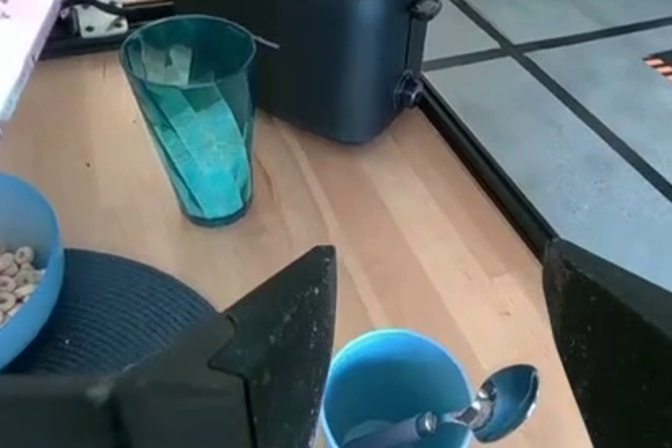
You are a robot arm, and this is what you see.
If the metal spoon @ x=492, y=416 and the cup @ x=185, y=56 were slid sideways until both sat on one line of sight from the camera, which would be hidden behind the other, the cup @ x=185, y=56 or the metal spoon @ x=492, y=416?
The cup
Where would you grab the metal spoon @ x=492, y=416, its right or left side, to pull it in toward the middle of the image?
Left
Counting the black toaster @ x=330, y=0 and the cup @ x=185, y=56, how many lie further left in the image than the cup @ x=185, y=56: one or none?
None
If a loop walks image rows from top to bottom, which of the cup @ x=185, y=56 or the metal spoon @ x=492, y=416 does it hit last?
The metal spoon
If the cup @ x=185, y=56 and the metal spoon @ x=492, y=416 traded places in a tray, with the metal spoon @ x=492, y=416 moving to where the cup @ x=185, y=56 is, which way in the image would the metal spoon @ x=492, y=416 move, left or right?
Left
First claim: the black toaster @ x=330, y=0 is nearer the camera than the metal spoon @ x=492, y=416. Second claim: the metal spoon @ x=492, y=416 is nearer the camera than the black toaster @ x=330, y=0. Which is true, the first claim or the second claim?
The second claim
